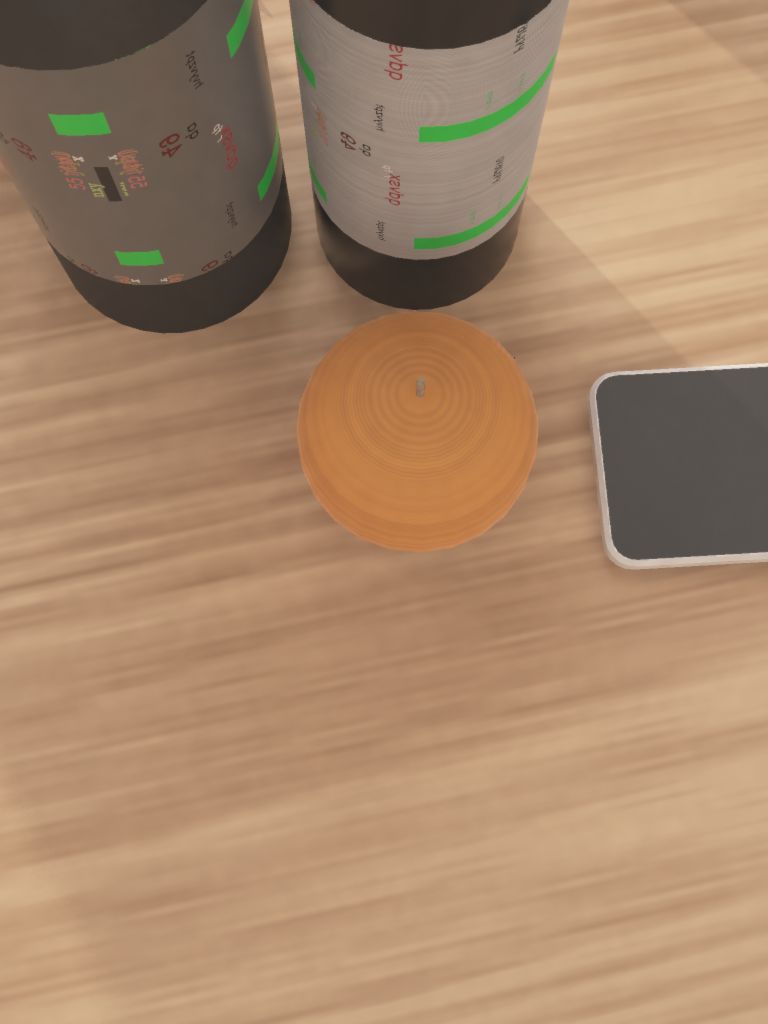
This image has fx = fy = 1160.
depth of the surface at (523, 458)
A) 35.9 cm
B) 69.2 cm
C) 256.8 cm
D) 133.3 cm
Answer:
A
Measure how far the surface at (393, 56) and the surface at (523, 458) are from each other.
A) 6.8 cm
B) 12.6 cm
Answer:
B
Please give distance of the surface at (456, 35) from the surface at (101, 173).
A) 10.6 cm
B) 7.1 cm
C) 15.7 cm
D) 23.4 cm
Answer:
A
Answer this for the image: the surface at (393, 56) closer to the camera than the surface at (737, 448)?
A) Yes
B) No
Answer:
A
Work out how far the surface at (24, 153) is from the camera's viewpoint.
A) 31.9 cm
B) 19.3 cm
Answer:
A
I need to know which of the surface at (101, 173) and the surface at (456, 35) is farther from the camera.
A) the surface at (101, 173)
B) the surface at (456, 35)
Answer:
A
